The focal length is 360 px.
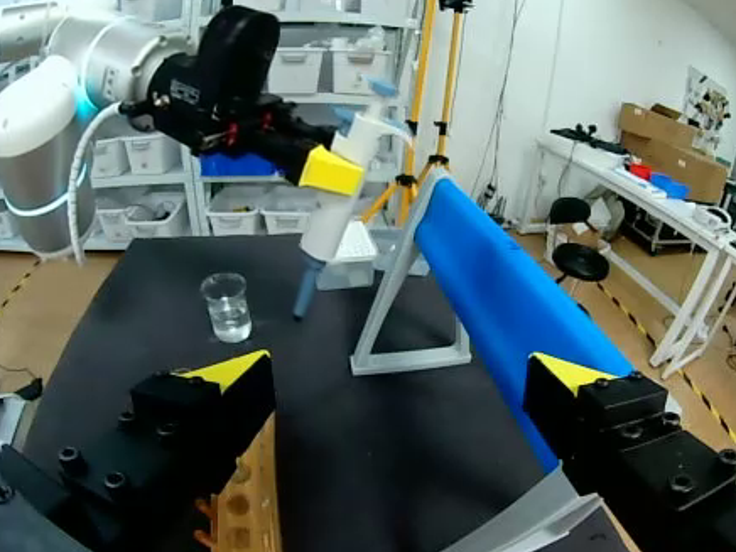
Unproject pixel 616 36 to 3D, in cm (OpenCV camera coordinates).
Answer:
(211.3, -200.5, 196.4)

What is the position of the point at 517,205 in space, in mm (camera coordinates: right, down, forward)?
(1242, -576, 2744)

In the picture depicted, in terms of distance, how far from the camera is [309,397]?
1.402ft

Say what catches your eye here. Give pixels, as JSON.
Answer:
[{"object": "beaker", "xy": [227, 306]}]

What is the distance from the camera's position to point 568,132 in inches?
76.81

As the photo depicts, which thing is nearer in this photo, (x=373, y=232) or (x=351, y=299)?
(x=351, y=299)

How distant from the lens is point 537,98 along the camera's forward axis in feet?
7.395

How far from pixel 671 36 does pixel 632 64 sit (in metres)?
0.795

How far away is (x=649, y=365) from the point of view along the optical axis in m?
1.379

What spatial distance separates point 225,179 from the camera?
1.738m

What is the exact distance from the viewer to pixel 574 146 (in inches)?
71.87

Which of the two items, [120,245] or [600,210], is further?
[600,210]

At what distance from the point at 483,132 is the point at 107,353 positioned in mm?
2573

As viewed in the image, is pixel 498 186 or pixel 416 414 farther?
pixel 498 186

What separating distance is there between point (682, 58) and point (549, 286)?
14.062 feet

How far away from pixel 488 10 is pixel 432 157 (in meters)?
1.202

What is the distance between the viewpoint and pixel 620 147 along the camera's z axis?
5.588ft

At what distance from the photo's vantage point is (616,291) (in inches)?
76.43
